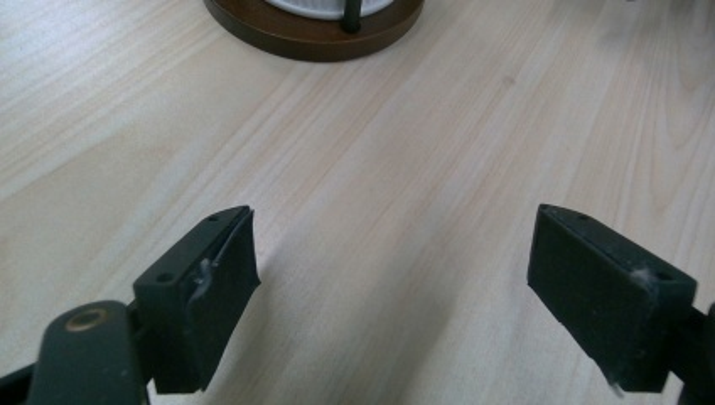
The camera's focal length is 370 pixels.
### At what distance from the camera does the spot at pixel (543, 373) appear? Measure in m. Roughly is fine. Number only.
0.12

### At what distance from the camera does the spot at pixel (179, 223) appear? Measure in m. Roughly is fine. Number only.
0.12

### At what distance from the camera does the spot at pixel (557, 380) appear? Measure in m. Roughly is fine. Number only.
0.11

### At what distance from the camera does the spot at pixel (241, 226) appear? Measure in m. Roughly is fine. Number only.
0.09

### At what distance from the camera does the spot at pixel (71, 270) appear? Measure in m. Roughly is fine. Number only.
0.11

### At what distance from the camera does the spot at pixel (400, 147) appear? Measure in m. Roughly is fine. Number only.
0.14

